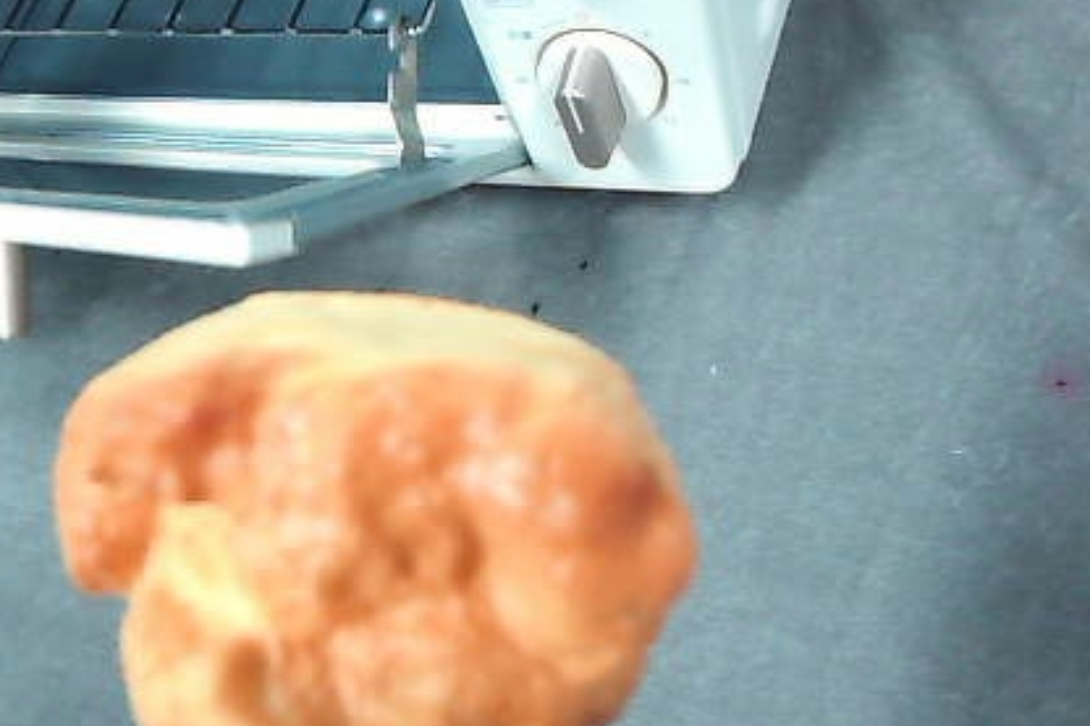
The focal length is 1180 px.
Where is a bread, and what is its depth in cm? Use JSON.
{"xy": [391, 522], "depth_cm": 8.0}
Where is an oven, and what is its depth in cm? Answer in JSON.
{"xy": [205, 38], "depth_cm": 47.5}
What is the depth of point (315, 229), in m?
0.28
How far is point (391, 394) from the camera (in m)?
0.08
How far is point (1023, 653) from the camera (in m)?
0.30
